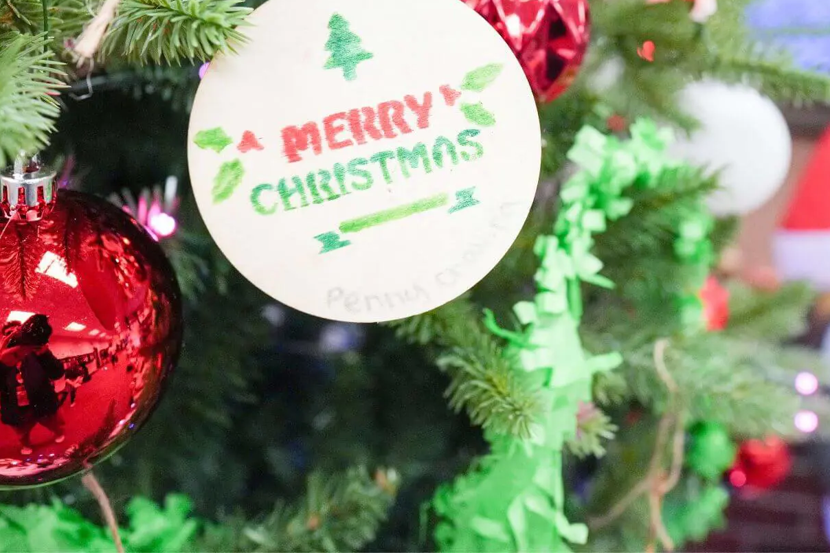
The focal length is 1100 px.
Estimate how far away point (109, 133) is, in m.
0.40
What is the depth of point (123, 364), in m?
0.28
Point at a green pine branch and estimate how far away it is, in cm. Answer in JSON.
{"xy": [696, 53], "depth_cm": 41.2}
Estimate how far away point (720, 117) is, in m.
0.48
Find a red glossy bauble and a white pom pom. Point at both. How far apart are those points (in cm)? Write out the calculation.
Red glossy bauble: pixel (20, 341), depth ≈ 27.1 cm
White pom pom: pixel (736, 144), depth ≈ 47.9 cm
Gap in the image plane ≈ 23.0 cm
Depth gap = 47.9 − 27.1 = 20.8 cm
Total distance = √(gap in the image plane² + depth gap²) = √(23.0² + 20.8²) = 31.0 cm
